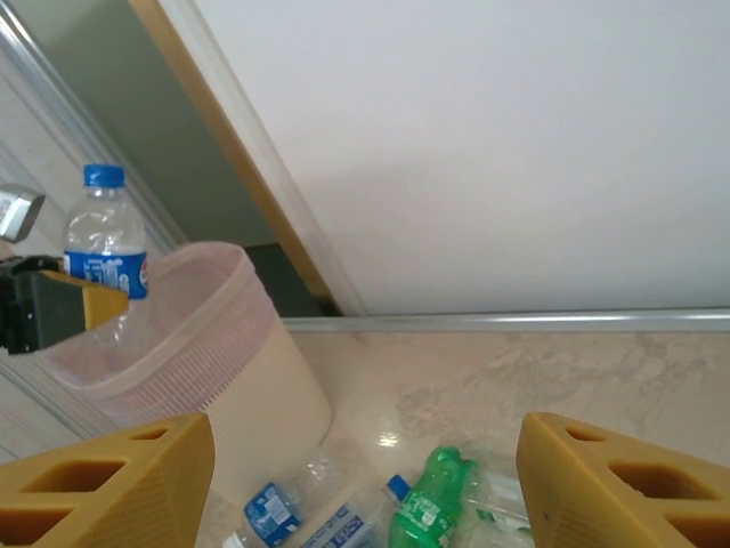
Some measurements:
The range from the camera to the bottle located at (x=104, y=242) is 37.6 cm.
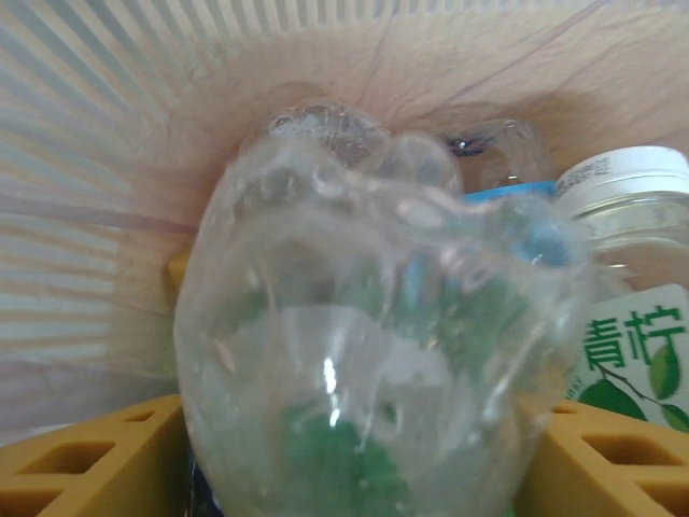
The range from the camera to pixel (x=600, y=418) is 7.4 cm.
